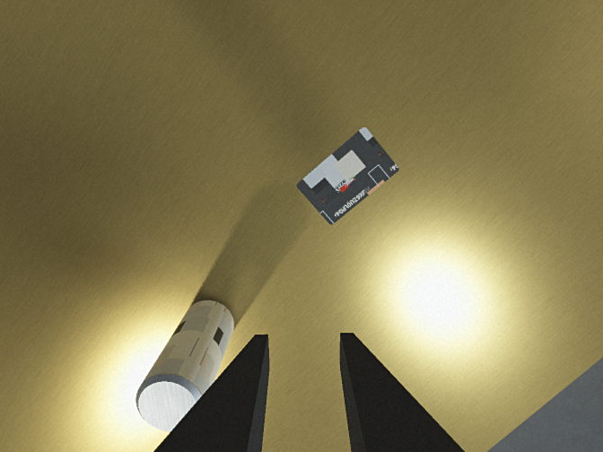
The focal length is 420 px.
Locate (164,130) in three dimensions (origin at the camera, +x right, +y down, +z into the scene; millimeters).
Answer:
(-129, -91, 393)

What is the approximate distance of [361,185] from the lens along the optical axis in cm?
40.1

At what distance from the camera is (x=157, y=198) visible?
41.1cm

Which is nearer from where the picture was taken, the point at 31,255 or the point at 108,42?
the point at 108,42

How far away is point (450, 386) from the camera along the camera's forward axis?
46.0cm

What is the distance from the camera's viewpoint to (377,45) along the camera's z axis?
368 millimetres

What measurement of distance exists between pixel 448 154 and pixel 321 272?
0.168m

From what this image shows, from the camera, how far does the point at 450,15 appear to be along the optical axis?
0.360 m

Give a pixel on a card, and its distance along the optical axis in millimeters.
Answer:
[347,176], 399 millimeters

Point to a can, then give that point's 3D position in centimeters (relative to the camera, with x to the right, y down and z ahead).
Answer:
(185, 365), at (-9.1, 11.0, 32.7)

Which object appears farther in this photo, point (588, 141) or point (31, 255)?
point (31, 255)

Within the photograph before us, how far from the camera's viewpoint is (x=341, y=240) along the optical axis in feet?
1.370

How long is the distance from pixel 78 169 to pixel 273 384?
304mm

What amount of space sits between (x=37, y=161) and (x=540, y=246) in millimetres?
503

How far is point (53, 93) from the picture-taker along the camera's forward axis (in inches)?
15.24

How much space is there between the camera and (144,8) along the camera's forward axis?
36.5 centimetres

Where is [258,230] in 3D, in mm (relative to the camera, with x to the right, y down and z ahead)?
(-43, 4, 417)

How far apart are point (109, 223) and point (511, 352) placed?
0.441 metres

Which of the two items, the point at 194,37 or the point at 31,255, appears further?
the point at 31,255
